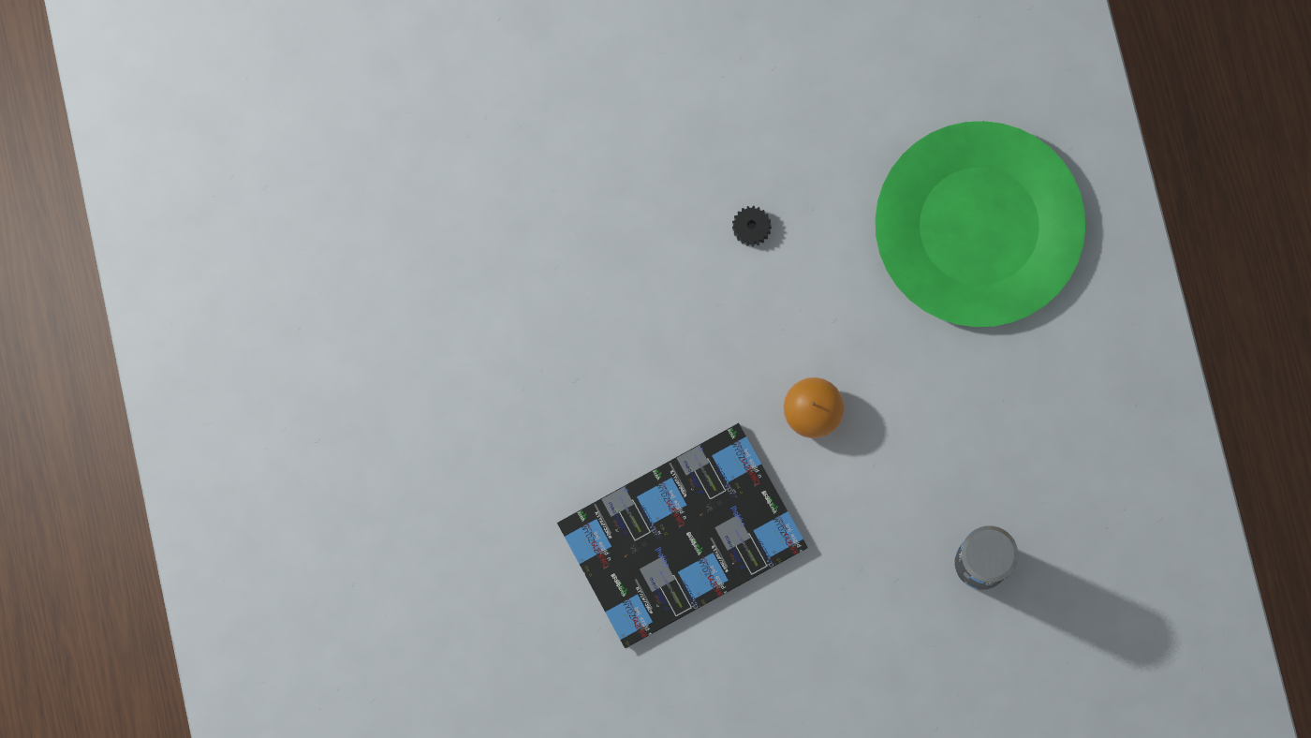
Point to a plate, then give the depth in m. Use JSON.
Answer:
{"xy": [979, 224], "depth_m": 2.772}

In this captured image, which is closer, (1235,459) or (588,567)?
(588,567)

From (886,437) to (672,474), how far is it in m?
0.214

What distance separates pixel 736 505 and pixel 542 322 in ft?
0.882

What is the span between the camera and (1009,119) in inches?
109.79

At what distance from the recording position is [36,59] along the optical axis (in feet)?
11.987

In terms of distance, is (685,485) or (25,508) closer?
(685,485)

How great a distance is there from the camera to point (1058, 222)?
2.761 meters

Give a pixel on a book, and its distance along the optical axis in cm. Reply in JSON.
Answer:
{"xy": [682, 535], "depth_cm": 273.8}

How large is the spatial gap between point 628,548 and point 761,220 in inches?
13.86

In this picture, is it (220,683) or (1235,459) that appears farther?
(1235,459)

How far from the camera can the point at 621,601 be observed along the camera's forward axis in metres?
2.733

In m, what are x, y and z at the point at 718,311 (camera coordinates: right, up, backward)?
(0.063, 0.058, -2.780)

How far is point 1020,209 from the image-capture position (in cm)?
277.2

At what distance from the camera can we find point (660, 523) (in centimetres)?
274.1

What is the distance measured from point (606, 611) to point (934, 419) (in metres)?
0.375

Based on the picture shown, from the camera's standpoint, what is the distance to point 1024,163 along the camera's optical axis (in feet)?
9.092

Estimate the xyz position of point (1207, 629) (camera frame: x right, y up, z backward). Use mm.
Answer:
(538, -254, -2710)

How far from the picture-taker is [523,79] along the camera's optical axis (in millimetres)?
2823
